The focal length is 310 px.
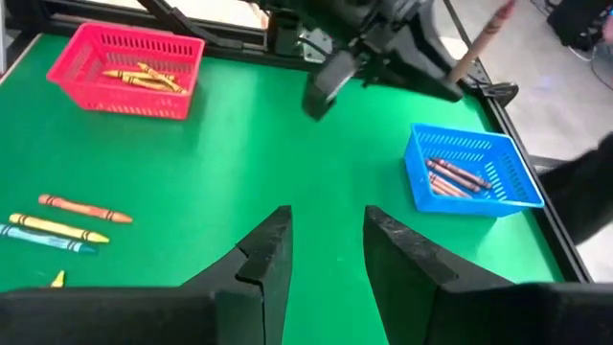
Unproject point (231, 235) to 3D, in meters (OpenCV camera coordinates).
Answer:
(-0.078, 0.070, 0.335)

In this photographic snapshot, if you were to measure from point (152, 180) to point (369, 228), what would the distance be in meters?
0.320

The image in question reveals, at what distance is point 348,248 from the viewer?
13.85 inches

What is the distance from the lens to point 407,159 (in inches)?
16.76

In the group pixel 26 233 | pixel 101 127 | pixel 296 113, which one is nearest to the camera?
pixel 26 233

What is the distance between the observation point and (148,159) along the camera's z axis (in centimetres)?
36.7

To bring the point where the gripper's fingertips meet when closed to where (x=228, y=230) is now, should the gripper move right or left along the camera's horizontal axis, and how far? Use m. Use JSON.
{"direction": "left", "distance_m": 0.093}

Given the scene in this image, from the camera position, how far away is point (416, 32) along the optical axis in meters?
0.246

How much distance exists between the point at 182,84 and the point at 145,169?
0.141 m

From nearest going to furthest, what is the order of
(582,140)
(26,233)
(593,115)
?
(26,233) → (582,140) → (593,115)

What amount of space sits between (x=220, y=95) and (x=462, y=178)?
0.361 m

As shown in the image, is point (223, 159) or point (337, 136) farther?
point (337, 136)

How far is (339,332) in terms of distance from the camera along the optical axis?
0.985ft

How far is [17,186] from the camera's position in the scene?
320mm

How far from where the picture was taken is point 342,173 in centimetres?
41.0

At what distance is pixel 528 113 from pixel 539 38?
1.153m

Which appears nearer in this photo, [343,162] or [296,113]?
[343,162]

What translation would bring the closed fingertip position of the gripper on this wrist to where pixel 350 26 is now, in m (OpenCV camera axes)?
(0.024, -0.128, 0.129)

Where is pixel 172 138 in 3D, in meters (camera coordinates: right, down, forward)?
(-0.165, -0.040, 0.391)

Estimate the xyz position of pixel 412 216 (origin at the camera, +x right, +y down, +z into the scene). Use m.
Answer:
(0.136, 0.058, 0.393)

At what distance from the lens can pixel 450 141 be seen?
43.0 centimetres

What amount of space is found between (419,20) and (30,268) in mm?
397

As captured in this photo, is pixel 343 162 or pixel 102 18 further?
pixel 102 18

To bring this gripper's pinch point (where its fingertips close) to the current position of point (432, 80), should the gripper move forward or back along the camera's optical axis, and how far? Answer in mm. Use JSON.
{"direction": "forward", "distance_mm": 138}

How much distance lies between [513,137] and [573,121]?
83.48 inches

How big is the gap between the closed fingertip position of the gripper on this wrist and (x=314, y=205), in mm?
267

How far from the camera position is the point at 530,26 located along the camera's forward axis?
274.4cm
